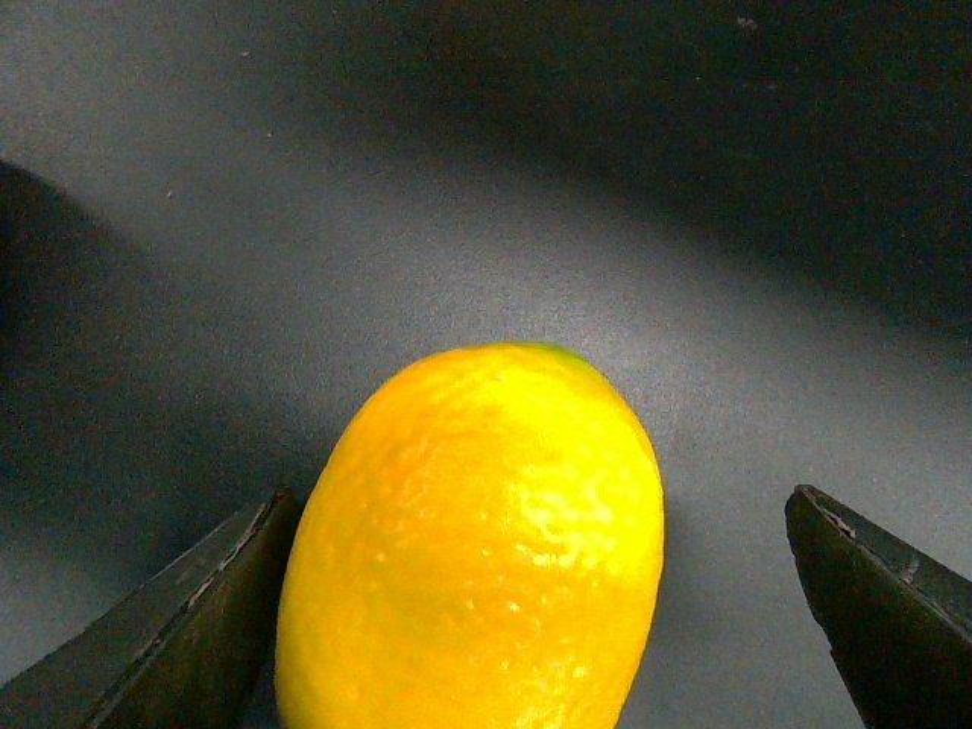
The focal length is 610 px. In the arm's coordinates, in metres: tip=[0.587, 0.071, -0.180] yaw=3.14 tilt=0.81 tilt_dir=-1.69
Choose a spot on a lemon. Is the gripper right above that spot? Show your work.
Lemon: at (473, 547)
Where the gripper would land: (533, 507)
Error right in the image ≈ -0.013 m
Error up in the image ≈ -0.006 m
Image right, in the arm's axes = (cos(yaw), sin(yaw)) = (cos(3.14), sin(3.14)) = (-1.000, 0.002)
Image up, in the arm's axes = (-sin(yaw), cos(yaw)) = (-0.002, -1.000)
Move = error right × image right + error up × image up = -0.013 × (-1.000, 0.002) + (-0.006) × (-0.002, -1.000) = (0.013, 0.006) m
Target = tip + move = (0.587, 0.071) + (0.013, 0.006) = (0.600, 0.077) m
Distance to move = √(0.013² + 0.006²) = 0.014 m
Lined up (within 0.02 m)? 0.014 < 0.02, so yes
